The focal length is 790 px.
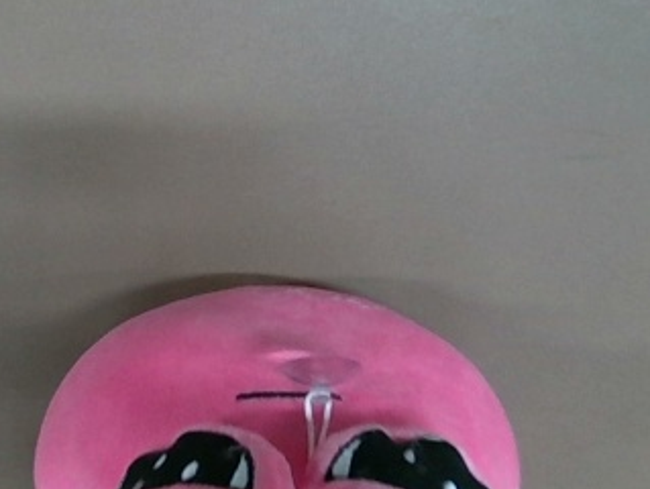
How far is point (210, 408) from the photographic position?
25.3 centimetres

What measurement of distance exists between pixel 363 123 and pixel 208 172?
0.229ft

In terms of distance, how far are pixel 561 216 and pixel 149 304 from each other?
189mm

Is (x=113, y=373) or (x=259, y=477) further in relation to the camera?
(x=113, y=373)

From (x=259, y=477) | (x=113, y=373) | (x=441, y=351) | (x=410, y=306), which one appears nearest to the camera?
(x=259, y=477)

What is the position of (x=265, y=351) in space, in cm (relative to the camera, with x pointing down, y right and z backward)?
(3.7, -2.0, -26.8)

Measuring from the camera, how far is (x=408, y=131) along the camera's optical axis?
35.0cm

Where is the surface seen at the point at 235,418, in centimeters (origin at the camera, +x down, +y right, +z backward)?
(5.6, -2.9, -24.9)

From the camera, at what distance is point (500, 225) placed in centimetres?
36.4

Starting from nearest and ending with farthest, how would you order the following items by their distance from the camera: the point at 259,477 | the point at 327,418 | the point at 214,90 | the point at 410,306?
the point at 259,477 < the point at 327,418 < the point at 214,90 < the point at 410,306

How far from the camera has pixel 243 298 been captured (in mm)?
305

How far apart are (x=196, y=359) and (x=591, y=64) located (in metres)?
0.21

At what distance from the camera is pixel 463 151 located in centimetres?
35.4

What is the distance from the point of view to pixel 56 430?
0.938 ft

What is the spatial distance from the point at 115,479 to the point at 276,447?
0.198 feet

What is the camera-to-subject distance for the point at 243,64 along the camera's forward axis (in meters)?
0.34

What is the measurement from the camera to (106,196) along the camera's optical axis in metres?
0.34

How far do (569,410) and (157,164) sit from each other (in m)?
0.23

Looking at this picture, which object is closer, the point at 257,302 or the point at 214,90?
the point at 257,302

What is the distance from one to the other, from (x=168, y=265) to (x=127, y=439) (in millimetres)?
113

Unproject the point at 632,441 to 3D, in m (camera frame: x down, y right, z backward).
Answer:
(0.097, 0.149, -0.396)

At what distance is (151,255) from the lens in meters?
0.35

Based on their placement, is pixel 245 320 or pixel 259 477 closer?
pixel 259 477
